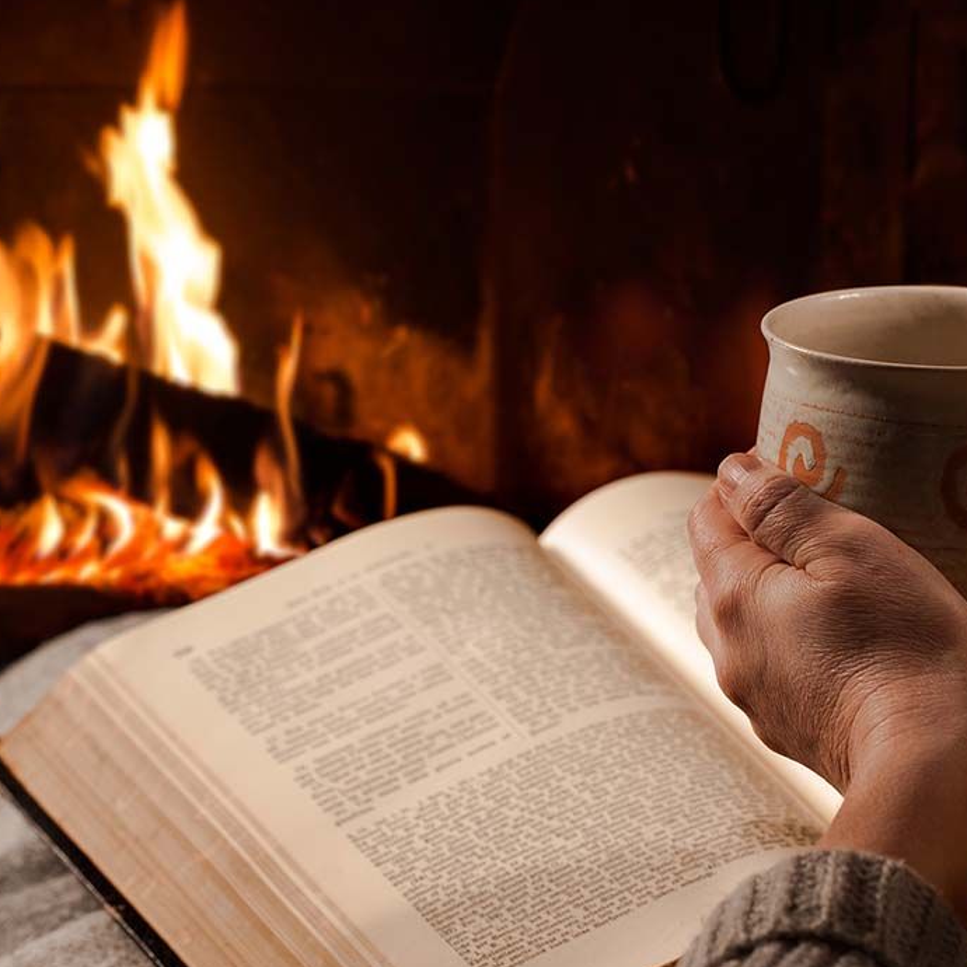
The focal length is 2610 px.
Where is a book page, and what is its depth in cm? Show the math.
Position in the image: (461, 761)
Opposite edges: (170, 615), (725, 893)
Span in pixels = √((725 - 170)² + (893 - 615)²) = 621 px
Real span ≈ 20.1 cm
Depth = focal length × real span / span in pixels = 2610 × 20.1 / 621 = 84.5 cm
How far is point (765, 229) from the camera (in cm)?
119.5
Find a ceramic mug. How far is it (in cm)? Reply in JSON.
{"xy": [960, 440], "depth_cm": 69.2}
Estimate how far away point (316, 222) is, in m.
1.241
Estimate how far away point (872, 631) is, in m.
0.677
